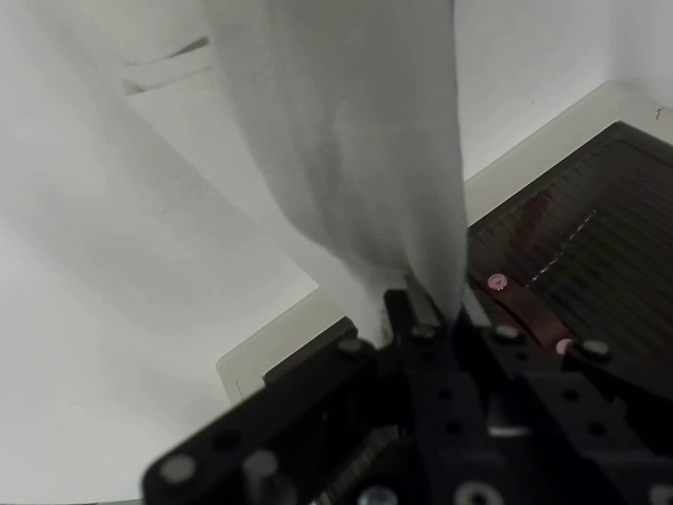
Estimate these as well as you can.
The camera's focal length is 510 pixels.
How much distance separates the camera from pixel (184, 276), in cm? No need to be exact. 41 cm, roughly.
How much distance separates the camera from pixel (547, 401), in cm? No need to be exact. 10 cm, roughly.
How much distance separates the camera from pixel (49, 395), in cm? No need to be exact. 43 cm, roughly.
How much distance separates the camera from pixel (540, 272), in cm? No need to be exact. 38 cm, roughly.
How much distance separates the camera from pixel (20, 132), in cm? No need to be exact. 30 cm, roughly.
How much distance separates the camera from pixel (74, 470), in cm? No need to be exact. 50 cm, roughly.
